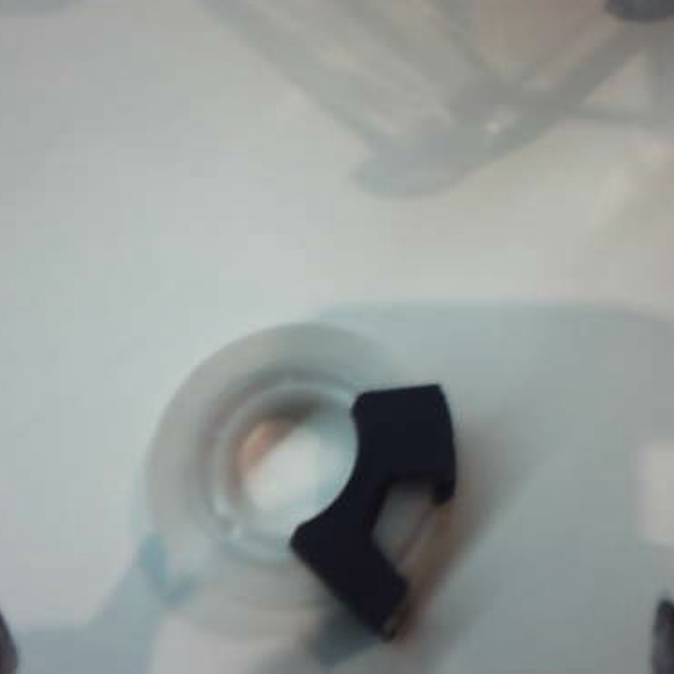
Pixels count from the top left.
How far ahead of your fingertips is the tape at pixel <288, 488>, counting only the way the gripper faces? Measure in mm.
=> 51 mm.
On which side, left or right, of the fingers is the tape at pixel <288, 488>?
=> Left.
